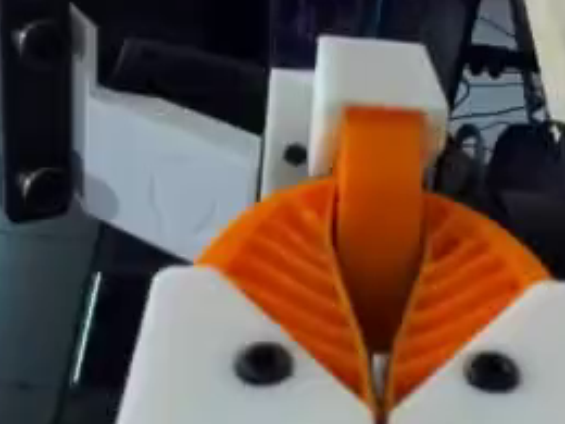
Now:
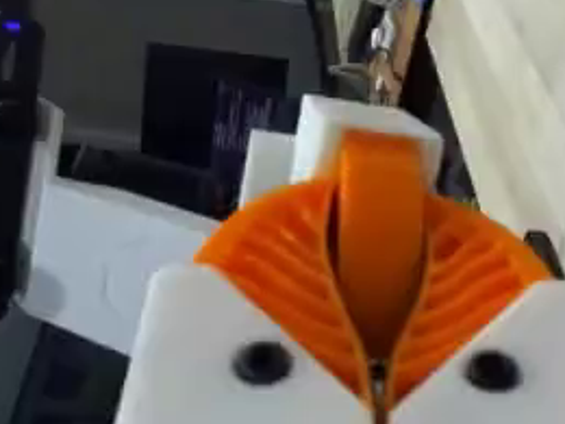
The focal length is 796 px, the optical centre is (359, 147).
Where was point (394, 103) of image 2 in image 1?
out of view
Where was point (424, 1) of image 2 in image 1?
out of view
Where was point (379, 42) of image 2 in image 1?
out of view
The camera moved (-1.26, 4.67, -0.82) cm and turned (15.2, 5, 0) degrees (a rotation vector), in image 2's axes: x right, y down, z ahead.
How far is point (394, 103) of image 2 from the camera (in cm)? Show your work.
Same point in image 1: out of view, so can't triangulate
Estimated depth: about 147.4 cm
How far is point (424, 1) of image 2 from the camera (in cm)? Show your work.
Same point in image 1: out of view, so can't triangulate
Estimated depth: about 133.9 cm
